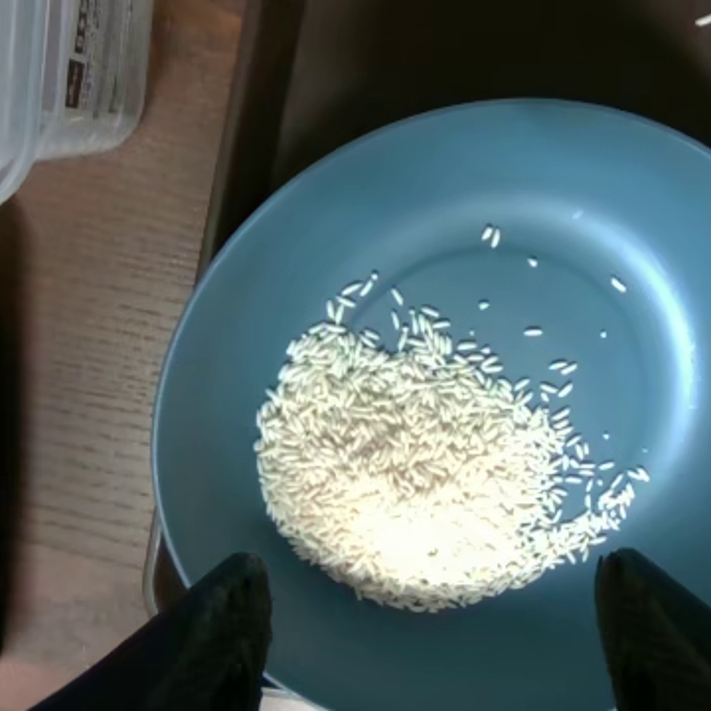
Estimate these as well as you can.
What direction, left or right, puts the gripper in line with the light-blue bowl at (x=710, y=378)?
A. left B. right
B
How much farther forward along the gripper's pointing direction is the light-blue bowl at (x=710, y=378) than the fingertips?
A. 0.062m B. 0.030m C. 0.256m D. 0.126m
D
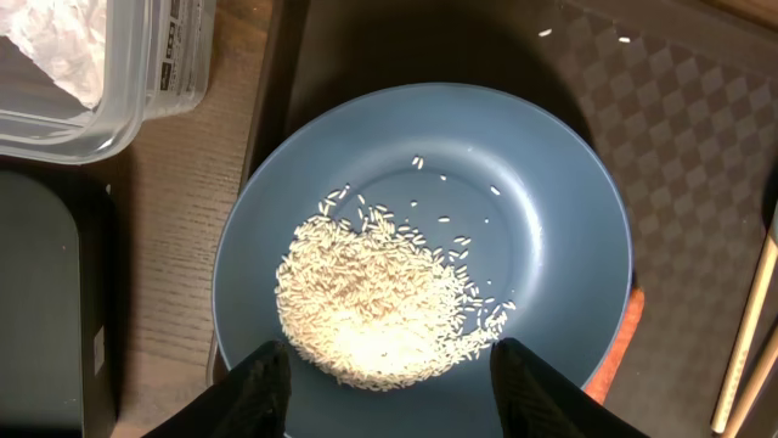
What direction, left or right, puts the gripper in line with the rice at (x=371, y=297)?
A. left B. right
A
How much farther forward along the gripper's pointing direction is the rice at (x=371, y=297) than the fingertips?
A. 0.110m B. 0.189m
A
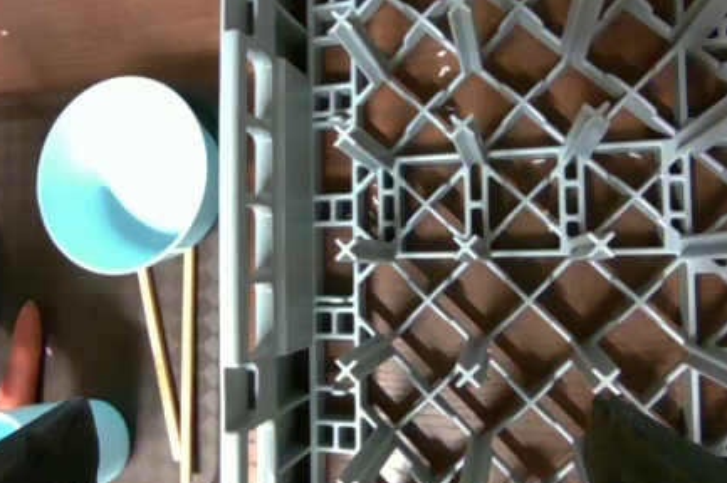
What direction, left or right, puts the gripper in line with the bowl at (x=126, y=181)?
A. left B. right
A
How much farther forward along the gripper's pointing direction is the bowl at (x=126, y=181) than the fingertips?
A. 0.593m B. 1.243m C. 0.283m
C
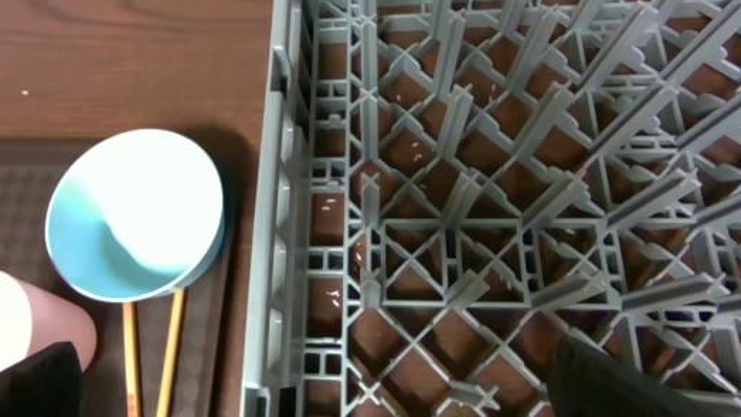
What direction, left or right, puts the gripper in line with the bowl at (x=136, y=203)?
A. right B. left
B
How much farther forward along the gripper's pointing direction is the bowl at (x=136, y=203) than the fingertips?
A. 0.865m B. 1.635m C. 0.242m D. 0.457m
C
